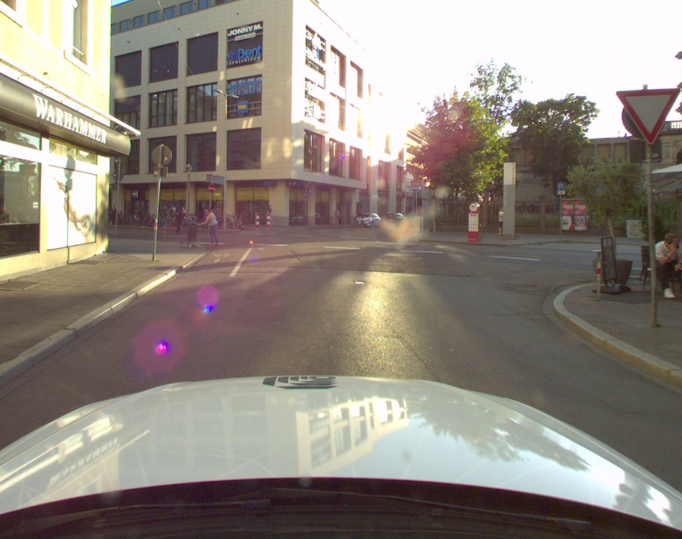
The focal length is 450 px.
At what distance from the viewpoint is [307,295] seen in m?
7.93

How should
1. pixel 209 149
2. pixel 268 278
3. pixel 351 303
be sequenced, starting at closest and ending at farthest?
pixel 351 303, pixel 268 278, pixel 209 149

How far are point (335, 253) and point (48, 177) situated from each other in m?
8.66

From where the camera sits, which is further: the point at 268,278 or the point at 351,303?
the point at 268,278

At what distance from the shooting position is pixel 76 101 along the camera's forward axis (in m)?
8.71

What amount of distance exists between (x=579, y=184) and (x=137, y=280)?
33.4ft

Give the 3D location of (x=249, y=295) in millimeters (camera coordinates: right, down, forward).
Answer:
(-1658, 446, 7884)

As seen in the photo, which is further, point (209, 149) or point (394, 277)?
point (209, 149)

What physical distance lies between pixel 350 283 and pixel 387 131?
2188 inches

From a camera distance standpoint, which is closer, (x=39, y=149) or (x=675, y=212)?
(x=39, y=149)

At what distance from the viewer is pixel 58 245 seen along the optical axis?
1004 centimetres

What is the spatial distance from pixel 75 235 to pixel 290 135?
2515cm

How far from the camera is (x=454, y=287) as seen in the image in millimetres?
9646

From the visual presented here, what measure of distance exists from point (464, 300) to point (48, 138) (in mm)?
9485

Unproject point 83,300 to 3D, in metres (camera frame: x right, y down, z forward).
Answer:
(-4.20, 0.51, 6.97)

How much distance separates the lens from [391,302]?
7663 mm

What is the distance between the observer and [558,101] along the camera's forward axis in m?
63.8

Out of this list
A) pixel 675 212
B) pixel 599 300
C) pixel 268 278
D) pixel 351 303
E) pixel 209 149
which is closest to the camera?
pixel 351 303

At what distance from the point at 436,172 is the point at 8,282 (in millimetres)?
27954

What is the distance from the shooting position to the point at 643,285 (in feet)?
35.1

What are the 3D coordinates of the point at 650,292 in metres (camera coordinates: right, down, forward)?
(5.98, 0.38, 9.62)

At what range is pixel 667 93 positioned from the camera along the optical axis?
6218 millimetres

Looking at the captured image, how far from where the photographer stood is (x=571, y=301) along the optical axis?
28.5 ft
